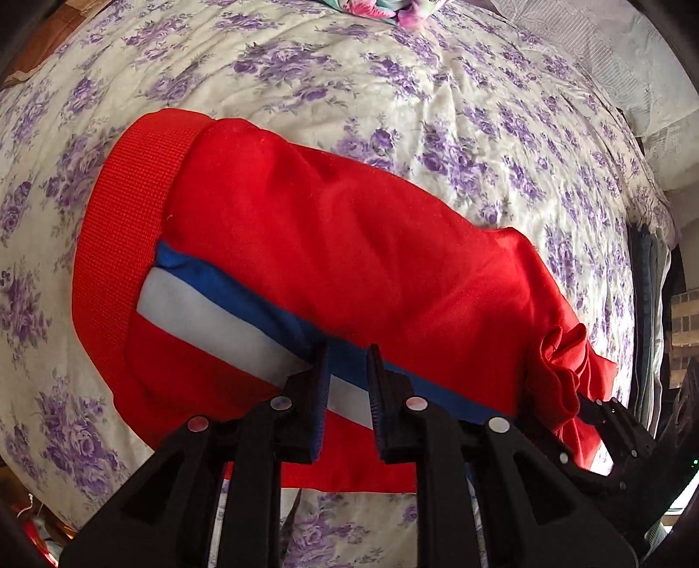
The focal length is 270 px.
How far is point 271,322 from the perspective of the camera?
0.348 ft

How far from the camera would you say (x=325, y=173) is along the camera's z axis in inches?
4.80

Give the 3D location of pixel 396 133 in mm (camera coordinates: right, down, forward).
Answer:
(36, -109, 168)

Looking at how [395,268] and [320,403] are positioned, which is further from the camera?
[395,268]

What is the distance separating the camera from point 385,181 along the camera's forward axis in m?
0.133

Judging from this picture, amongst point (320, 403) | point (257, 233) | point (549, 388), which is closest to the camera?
point (320, 403)

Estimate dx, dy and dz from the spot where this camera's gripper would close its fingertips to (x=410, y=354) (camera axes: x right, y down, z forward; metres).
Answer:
(0.033, 0.001, 0.005)

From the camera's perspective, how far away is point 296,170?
0.370ft

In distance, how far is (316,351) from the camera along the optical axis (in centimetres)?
11.1

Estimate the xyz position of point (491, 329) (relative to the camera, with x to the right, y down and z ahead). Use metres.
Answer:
(0.095, 0.028, 0.158)

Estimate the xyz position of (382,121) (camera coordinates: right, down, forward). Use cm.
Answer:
(2.5, -11.8, 16.5)

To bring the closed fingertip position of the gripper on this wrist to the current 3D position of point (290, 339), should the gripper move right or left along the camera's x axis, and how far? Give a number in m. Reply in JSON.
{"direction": "left", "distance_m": 0.023}

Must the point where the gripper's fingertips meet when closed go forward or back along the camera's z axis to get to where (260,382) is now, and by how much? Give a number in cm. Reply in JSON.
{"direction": "back", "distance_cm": 2.8}

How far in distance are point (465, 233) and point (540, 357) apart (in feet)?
0.339

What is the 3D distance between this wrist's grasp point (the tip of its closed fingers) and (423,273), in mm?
58

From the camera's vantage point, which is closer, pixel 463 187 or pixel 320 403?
pixel 320 403

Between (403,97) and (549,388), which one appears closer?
(549,388)

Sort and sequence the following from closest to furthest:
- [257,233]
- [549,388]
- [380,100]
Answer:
[257,233] < [549,388] < [380,100]

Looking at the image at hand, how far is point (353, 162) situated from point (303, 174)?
0.105ft

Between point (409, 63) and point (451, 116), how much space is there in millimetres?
71

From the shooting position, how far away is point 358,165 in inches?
5.16

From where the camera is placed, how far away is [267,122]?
0.457 ft

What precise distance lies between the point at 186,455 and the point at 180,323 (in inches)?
2.27

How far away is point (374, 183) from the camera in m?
0.130

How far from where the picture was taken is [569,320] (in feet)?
0.572

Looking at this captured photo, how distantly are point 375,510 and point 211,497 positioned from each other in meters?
0.131

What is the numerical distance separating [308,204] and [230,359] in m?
0.075
